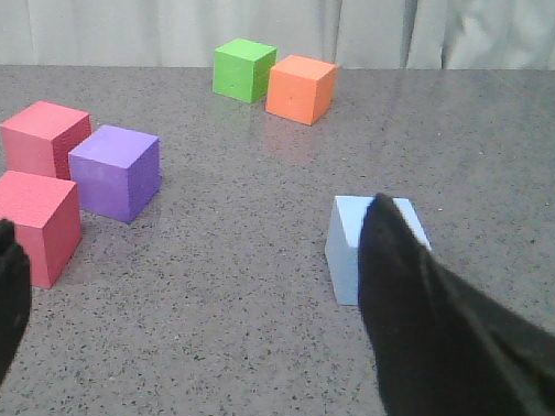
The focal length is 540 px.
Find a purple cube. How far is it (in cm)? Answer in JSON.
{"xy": [116, 171], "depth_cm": 45.8}
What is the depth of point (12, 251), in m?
0.10
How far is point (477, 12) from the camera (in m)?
0.78
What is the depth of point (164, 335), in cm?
38.1
